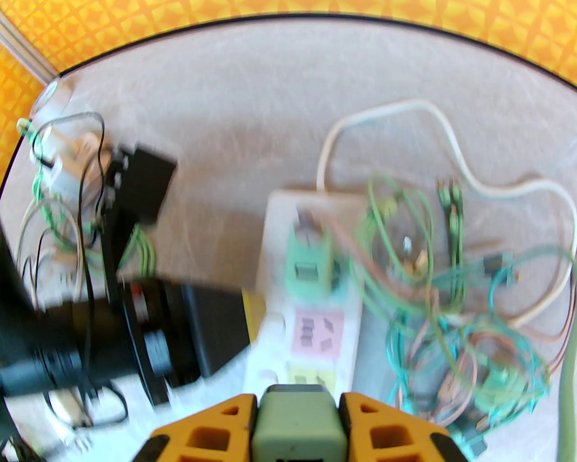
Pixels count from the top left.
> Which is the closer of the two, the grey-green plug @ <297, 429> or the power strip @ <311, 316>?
The grey-green plug, by the look of it.
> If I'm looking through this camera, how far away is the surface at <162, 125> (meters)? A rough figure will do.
That's 0.32 meters.
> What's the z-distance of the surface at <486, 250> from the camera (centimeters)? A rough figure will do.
Roughly 23 centimeters.
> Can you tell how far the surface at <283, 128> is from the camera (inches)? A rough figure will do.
That's 11 inches.
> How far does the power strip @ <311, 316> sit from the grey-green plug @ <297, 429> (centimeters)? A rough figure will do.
My estimate is 14 centimeters.
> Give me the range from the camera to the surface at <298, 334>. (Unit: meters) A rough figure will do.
It's roughly 0.21 meters from the lens.
